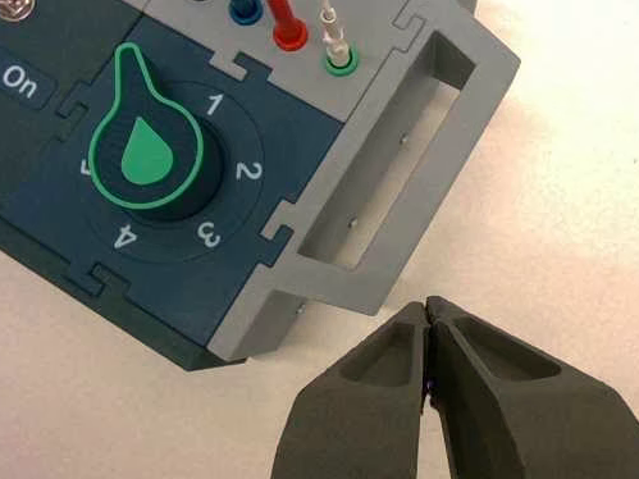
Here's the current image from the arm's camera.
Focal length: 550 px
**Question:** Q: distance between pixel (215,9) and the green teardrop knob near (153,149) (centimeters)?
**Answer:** 7.1

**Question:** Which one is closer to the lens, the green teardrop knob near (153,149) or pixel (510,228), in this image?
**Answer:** green teardrop knob near (153,149)

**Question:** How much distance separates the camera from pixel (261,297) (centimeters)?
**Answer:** 20.7

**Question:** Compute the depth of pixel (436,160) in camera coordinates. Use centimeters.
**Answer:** 20.4

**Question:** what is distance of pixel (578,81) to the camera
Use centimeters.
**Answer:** 28.4

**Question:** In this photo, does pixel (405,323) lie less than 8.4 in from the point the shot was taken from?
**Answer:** yes

